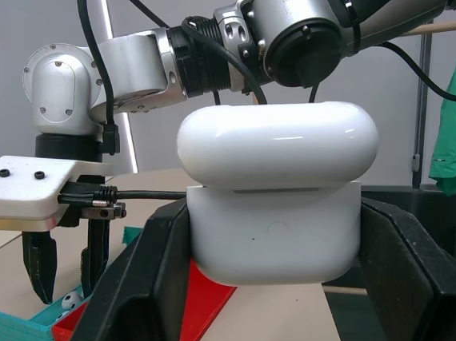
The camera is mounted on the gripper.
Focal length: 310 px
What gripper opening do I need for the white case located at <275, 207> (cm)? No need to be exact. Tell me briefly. Close to 5 cm.
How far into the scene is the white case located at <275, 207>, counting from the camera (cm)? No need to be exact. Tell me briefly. Somewhere near 8 cm.
